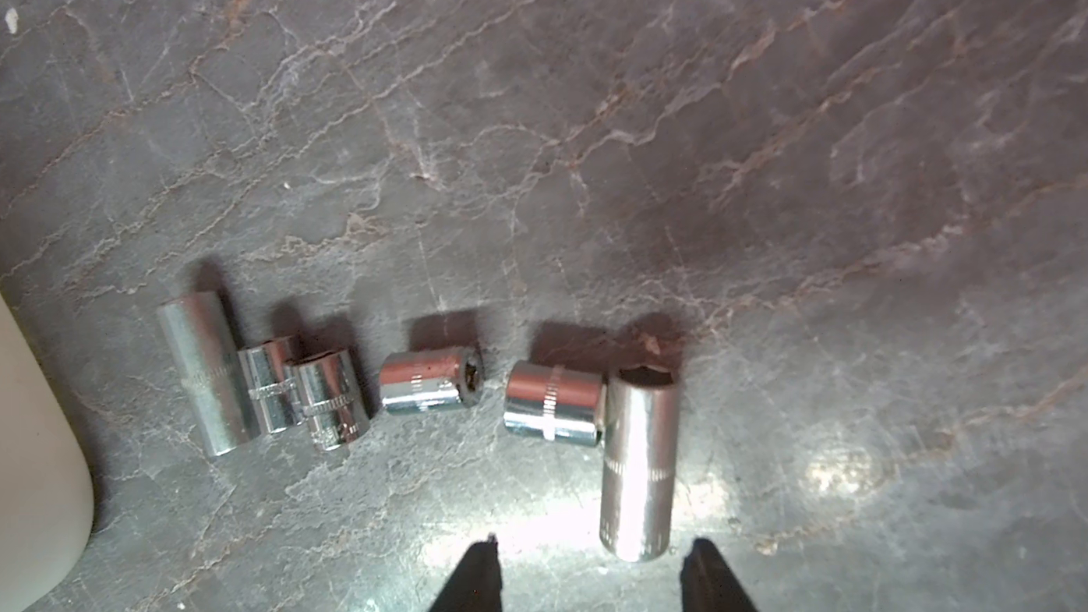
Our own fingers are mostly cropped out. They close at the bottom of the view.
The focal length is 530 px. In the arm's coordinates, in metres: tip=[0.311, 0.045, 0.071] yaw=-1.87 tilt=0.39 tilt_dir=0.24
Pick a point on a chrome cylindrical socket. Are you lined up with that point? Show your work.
Chrome cylindrical socket: pixel (642, 390)
Spot straight below the gripper: (623, 461)
Error right in the image ≈ 0.005 m
Error up in the image ≈ 0.018 m
Image right, in the arm's axes = (cos(yaw), sin(yaw)) = (cos(-1.87), sin(-1.87)) = (-0.295, -0.956)
Image up, in the arm's axes = (-sin(yaw), cos(yaw)) = (0.956, -0.295)
Move = error right × image right + error up × image up = 0.005 × (-0.295, -0.956) + 0.018 × (0.956, -0.295) = (0.016, -0.010) m
Target = tip + move = (0.311, 0.045) + (0.016, -0.010) = (0.327, 0.035) m
Distance to move = √(0.016² + (-0.010)²) = 0.019 m
Lined up (within 0.02 m)? 0.019 < 0.02, so yes
